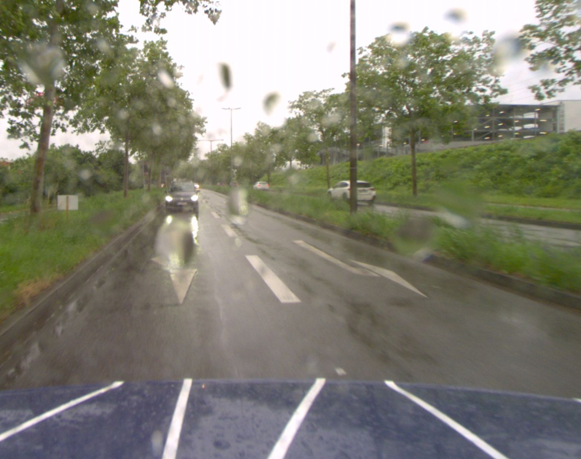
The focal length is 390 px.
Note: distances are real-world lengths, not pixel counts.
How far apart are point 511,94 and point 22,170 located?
2968 cm

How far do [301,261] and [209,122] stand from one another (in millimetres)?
33318

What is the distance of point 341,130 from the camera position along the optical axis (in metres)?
40.9

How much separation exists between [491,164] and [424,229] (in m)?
36.2

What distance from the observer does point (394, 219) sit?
12.4 m

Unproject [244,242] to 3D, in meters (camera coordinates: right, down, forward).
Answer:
(-1.32, 0.35, 10.60)

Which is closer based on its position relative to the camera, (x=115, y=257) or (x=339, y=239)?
(x=115, y=257)

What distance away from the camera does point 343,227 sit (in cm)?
1161

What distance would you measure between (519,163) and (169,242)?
126 ft

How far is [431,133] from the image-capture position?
2391 cm

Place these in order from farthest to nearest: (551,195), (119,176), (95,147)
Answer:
(119,176), (95,147), (551,195)

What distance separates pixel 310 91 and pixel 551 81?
27.9 meters

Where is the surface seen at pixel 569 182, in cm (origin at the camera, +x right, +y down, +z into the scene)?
(1869, -362, 3346)

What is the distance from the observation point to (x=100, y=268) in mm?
7189

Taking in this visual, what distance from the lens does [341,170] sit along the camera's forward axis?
81.9 metres

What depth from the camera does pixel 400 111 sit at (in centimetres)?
2699

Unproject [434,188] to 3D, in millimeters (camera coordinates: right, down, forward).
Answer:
(13689, -4375, 44865)

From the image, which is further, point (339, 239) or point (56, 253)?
point (339, 239)

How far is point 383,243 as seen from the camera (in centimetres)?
937

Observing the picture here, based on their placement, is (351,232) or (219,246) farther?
(351,232)

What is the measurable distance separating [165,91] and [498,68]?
18.4m

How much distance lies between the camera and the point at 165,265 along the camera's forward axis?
7.61 metres

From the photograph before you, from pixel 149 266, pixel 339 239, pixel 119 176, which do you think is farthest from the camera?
pixel 119 176
